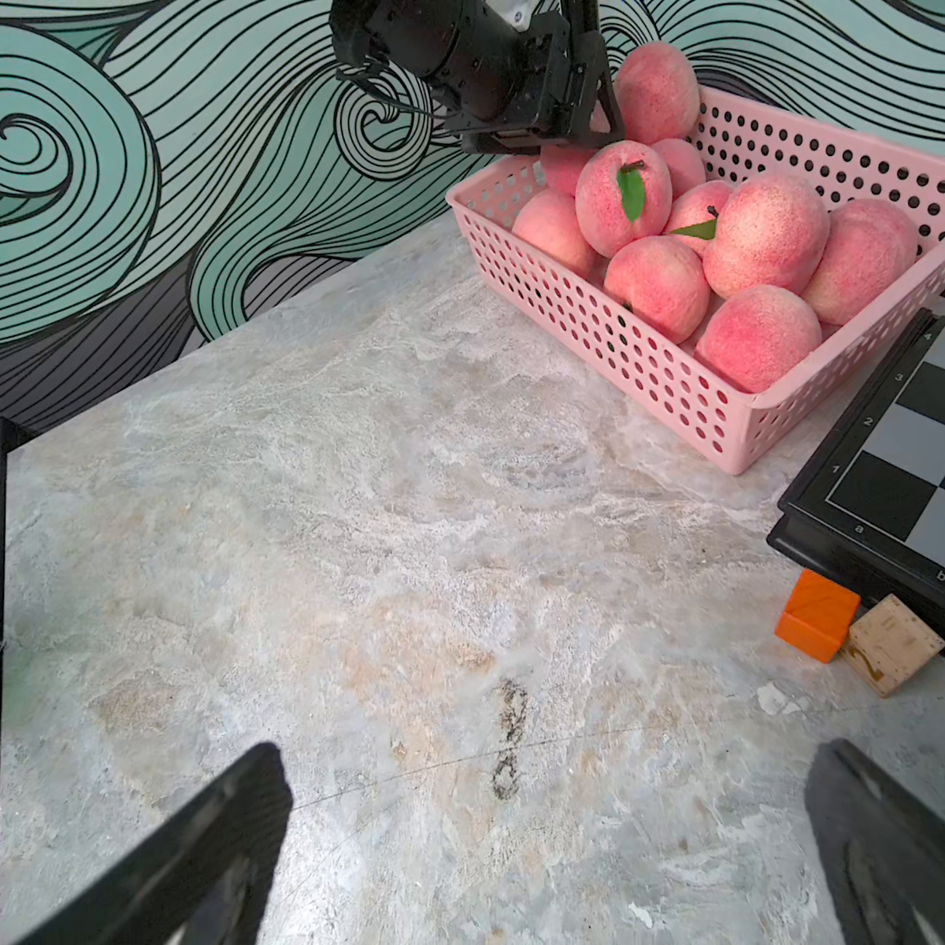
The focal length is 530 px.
Q: Tell me which way, left or right, the TCP should go for the pale wooden cube at x=888, y=647.
A: right
Q: Side of the small orange cube at x=820, y=608 with respect to the end effector: left or right?
A: right
Q: Teleop check — nudging the hand 30 cm forward, would it still be short of the pale wooden cube at x=888, y=647? Answer yes or no.
A: no
